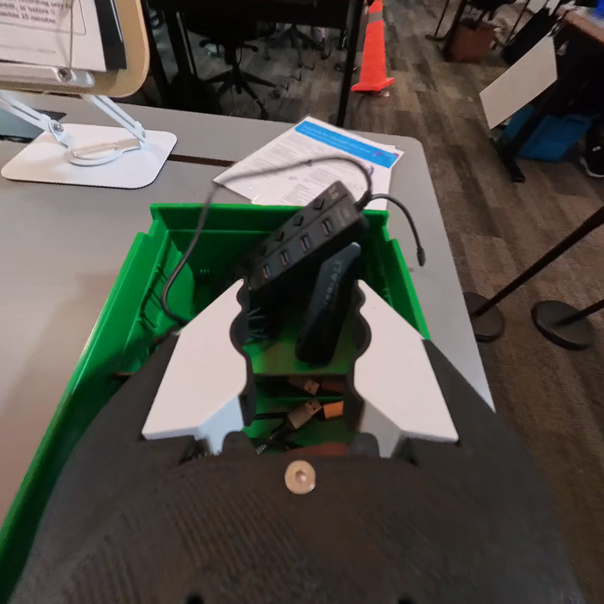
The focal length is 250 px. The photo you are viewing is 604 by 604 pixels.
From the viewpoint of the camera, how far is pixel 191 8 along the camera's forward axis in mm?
1224

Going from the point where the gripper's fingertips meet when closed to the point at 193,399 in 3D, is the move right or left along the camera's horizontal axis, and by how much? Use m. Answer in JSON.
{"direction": "left", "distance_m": 0.029}

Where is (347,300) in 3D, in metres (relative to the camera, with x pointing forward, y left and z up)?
(0.204, -0.037, 0.001)

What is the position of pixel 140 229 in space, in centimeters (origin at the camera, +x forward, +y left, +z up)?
(34.3, 21.8, 9.9)

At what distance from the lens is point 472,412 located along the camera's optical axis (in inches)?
2.61

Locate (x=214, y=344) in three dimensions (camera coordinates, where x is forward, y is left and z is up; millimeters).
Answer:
(87, 30, -15)

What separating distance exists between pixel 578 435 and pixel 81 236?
151.2 cm

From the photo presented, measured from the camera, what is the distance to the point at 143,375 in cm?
7.6

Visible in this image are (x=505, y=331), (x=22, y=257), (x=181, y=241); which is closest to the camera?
(x=181, y=241)

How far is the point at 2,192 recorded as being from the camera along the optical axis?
1.195ft

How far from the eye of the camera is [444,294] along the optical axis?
0.313 metres

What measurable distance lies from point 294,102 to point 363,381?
2762mm

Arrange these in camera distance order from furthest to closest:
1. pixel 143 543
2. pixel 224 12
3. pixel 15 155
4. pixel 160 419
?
pixel 224 12 > pixel 15 155 > pixel 160 419 > pixel 143 543

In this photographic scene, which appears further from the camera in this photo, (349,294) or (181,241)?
(181,241)

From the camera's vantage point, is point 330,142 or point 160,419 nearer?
point 160,419

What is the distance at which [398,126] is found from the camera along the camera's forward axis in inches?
81.97

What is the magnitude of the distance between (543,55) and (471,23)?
7.249 feet

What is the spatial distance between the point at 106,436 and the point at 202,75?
323.7 cm

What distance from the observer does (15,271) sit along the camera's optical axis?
296 millimetres

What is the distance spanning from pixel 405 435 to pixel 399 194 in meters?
0.431

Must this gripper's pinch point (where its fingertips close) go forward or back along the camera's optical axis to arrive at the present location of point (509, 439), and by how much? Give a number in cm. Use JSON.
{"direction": "back", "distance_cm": 9.2}

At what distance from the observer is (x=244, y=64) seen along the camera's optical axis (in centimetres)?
255.7

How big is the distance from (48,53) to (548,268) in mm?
1898

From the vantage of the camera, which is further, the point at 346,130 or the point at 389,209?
the point at 346,130

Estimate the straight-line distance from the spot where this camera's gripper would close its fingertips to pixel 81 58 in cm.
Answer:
33.1

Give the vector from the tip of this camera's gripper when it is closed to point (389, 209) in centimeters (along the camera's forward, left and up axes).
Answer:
(24.1, -13.7, 12.9)

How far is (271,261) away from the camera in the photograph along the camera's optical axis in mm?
215
